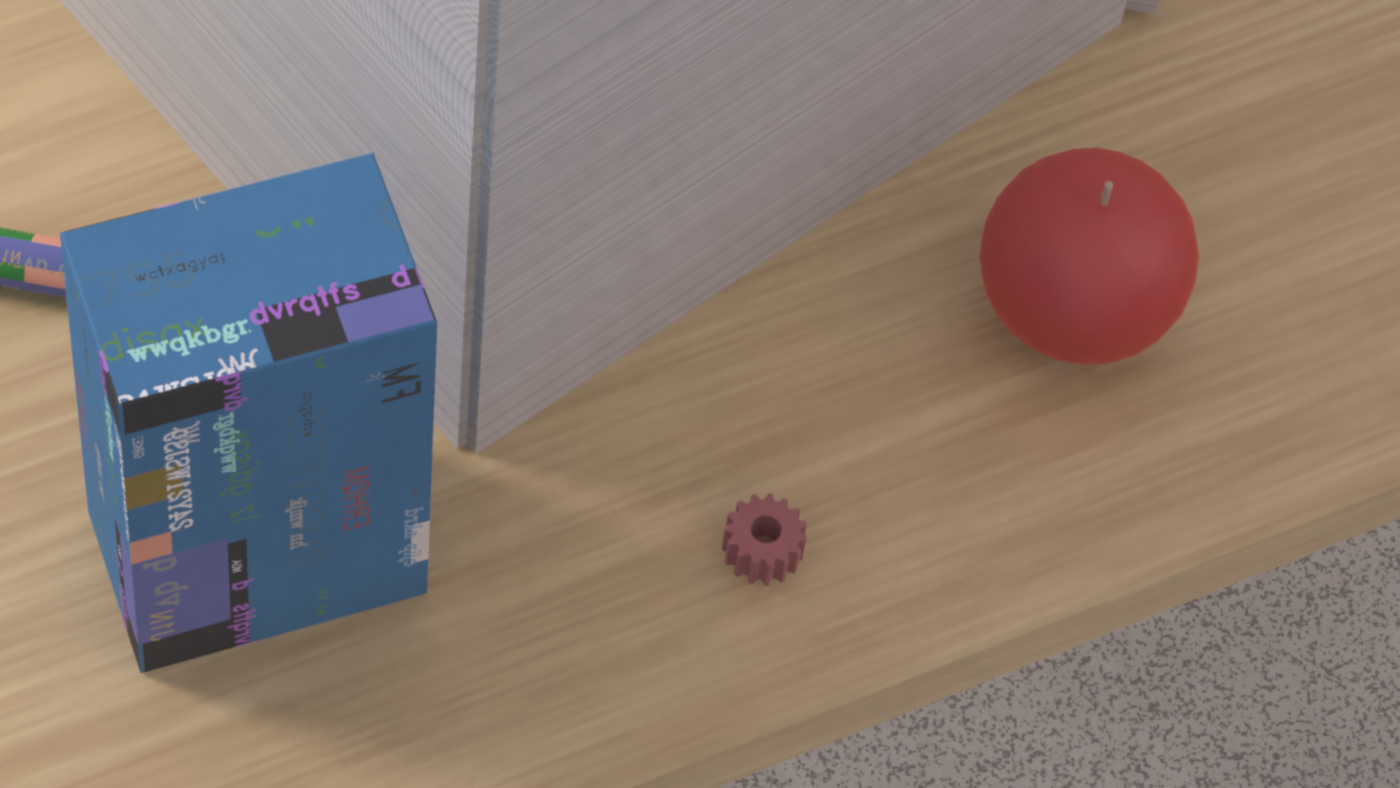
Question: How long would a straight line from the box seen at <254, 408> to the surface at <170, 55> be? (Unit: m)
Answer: 0.21

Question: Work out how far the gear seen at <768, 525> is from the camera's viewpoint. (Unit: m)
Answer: 1.37

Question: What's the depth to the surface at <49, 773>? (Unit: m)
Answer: 1.32

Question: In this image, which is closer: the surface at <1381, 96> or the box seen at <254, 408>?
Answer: box seen at <254, 408>

